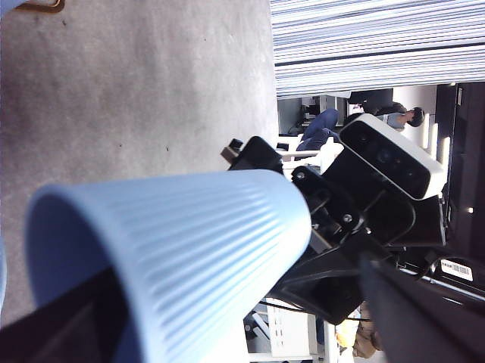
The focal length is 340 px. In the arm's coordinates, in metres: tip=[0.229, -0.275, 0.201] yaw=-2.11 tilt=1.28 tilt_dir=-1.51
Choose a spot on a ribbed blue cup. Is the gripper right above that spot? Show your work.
Ribbed blue cup: at (198, 246)
Spot straight below the gripper: (250, 264)
Gap right in the picture ≈ -0.030 m
Gap up in the picture ≈ 0.005 m
Picture right, in the arm's axes = (cos(yaw), sin(yaw)) = (cos(-2.11), sin(-2.11)) = (-0.513, -0.858)
Picture up, in the arm's axes = (-sin(yaw), cos(yaw)) = (0.858, -0.513)
Move = gap right · picture right + gap up · picture up = -0.030 · (-0.513, -0.858) + 0.005 · (0.858, -0.513) = (0.020, 0.023) m
Goal = tip + move = (0.229, -0.275) + (0.020, 0.023) = (0.249, -0.252) m
Distance to move = √(0.020² + 0.023²) = 0.030 m
Lined up (within 0.02 m)? 0.030 ≥ 0.02, so no
